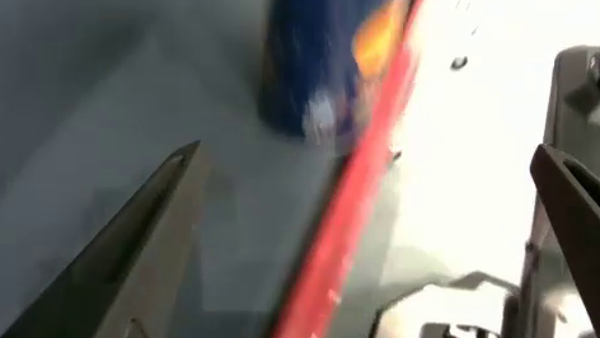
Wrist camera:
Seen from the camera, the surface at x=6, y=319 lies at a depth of 183 mm.
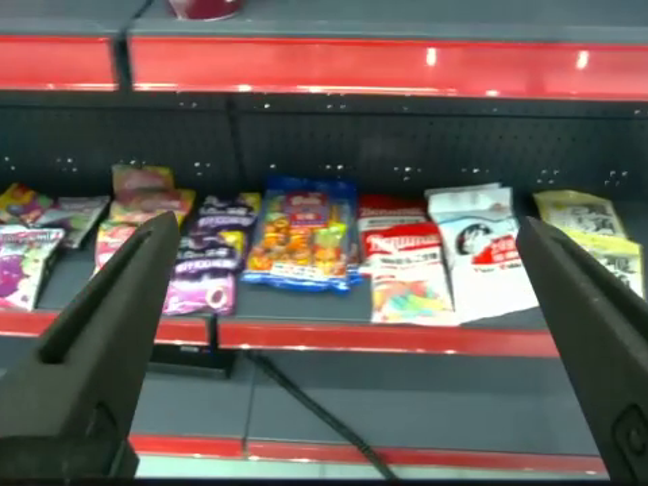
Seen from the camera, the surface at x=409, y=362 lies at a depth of 1021 mm.
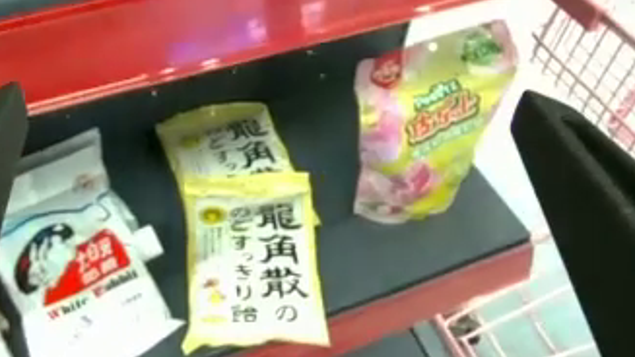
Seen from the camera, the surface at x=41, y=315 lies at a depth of 540 mm.
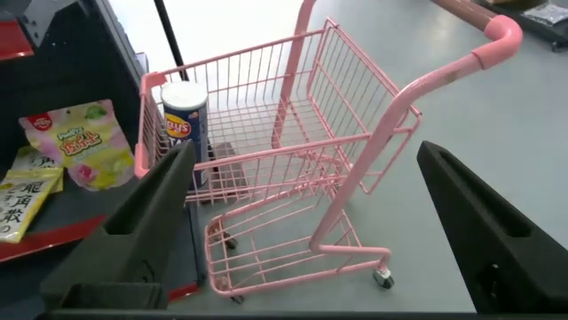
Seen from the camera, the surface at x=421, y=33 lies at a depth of 2437 mm.
